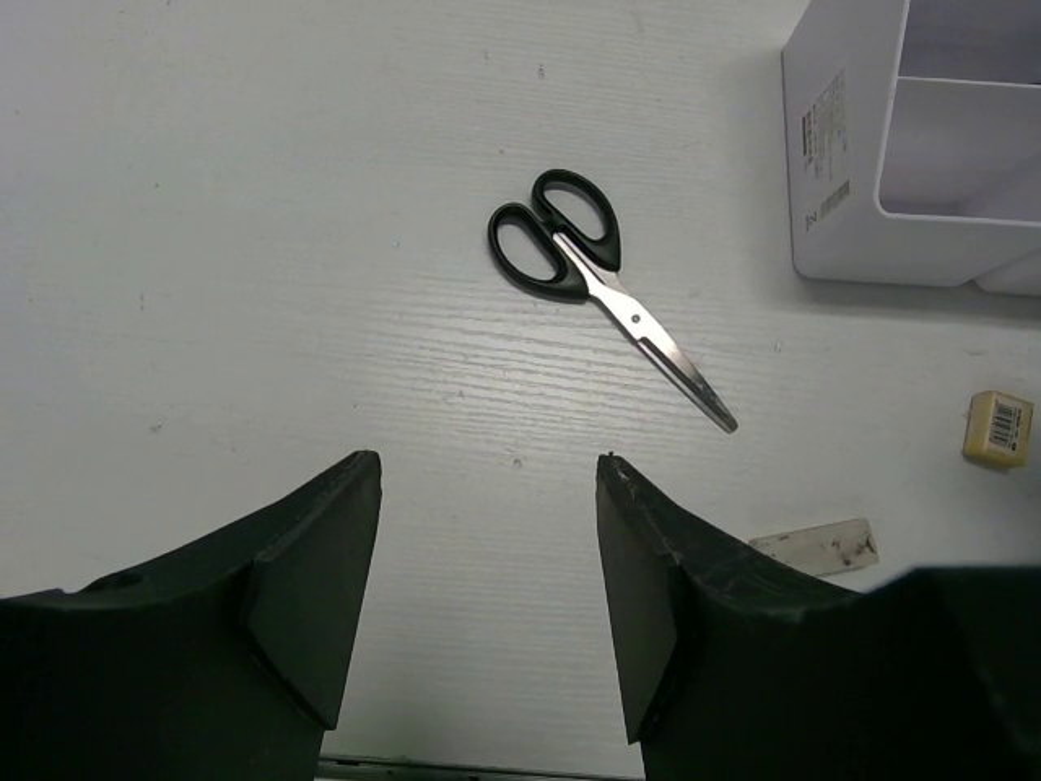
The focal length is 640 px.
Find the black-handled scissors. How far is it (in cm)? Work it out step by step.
Pixel: (588, 264)
Edges: (527, 207), (723, 403)
Size in pixels = √((723 − 527)² + (403 − 207)²) = 277 px
True size ≈ 13.6 cm
Distance from the camera = focal length × true size ÷ size in pixels = 640 × 13.6 ÷ 277 = 31.4 cm
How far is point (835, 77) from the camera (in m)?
0.29
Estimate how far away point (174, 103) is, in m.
0.33
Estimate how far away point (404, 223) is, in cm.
32.3
